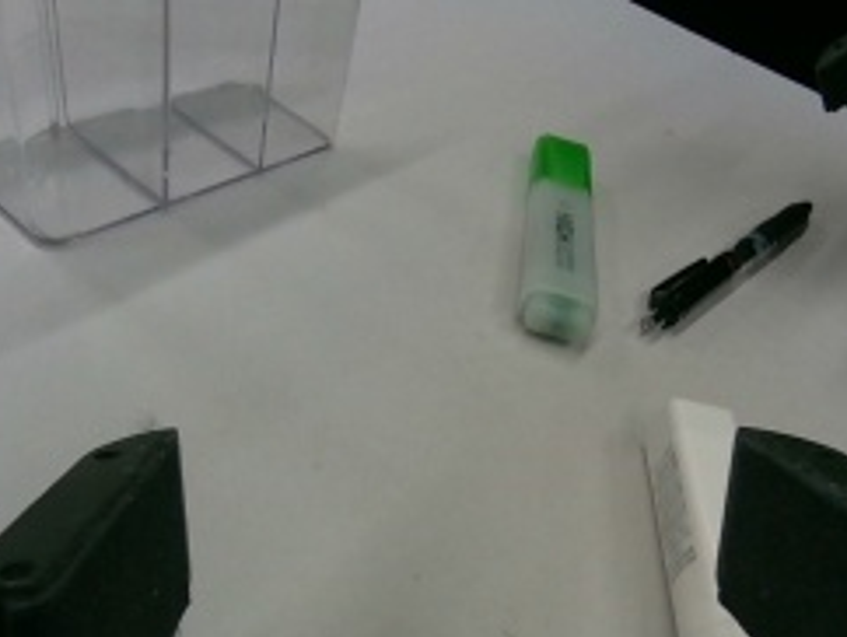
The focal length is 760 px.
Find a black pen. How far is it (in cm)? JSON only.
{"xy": [775, 236], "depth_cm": 30.7}
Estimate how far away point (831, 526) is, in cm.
7.9
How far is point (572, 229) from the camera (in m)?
0.268
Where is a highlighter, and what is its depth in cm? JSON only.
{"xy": [558, 274], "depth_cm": 24.5}
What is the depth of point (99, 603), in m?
0.072
